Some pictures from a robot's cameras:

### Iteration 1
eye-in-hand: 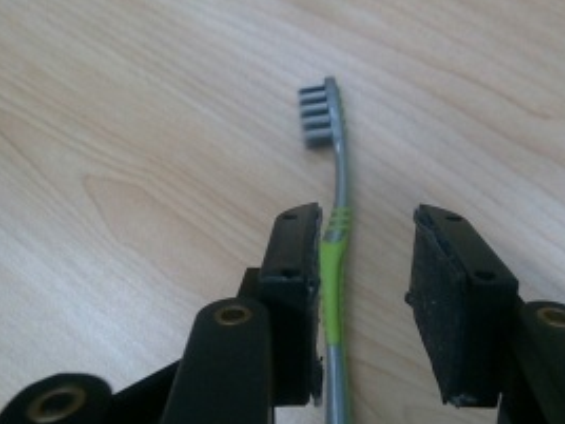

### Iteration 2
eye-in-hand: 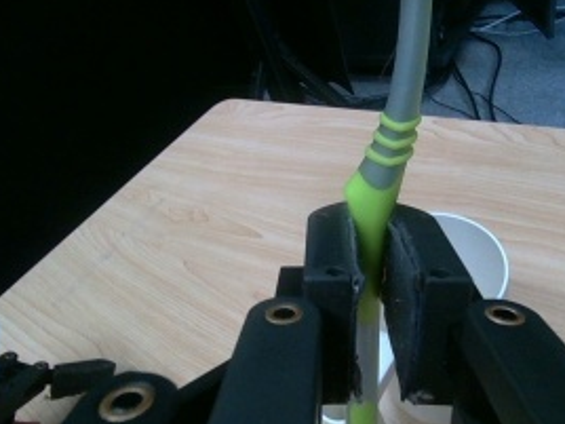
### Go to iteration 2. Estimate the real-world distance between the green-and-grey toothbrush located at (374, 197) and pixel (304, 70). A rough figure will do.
I get 1481 millimetres.

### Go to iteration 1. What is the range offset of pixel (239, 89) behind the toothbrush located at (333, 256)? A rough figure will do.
Estimated 34 millimetres.

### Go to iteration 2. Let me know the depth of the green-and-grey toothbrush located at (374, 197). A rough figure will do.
Roughly 93 millimetres.

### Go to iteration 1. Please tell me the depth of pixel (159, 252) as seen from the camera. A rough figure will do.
Estimated at 188 millimetres.

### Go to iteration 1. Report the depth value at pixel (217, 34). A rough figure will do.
Estimated at 210 millimetres.

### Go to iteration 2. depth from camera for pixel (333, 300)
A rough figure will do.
That's 76 millimetres.

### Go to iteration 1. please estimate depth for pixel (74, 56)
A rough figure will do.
Maybe 216 millimetres.

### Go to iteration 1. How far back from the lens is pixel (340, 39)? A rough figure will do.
It's 202 millimetres away.

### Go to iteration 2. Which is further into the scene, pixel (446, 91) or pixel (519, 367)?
Pixel (446, 91), by depth.

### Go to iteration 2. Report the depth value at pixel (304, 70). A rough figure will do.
Its depth is about 1501 millimetres.

